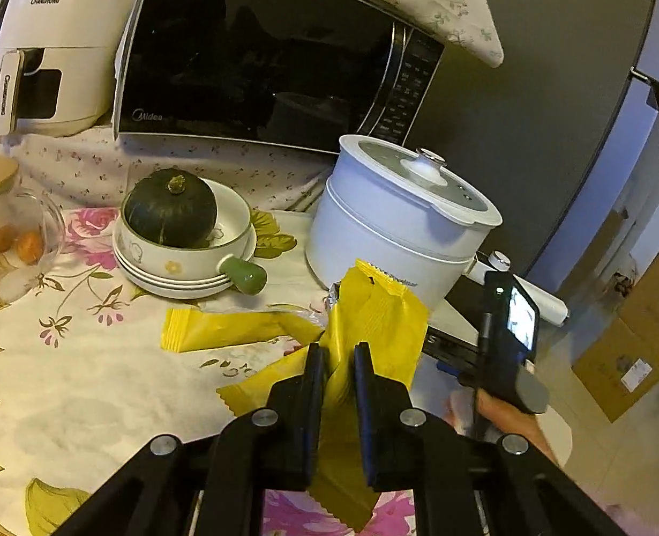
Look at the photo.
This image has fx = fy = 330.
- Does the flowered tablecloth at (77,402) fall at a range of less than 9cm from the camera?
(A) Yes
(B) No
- B
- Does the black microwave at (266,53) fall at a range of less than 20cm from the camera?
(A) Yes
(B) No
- B
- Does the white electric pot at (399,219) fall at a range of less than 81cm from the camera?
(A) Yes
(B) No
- A
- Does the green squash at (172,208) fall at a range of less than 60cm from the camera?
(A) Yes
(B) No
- A
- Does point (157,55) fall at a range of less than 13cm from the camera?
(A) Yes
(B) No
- B
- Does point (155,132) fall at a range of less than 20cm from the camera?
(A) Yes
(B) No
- B
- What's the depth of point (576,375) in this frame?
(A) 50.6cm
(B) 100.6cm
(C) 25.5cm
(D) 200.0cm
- B
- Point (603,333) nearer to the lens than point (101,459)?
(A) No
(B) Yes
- A
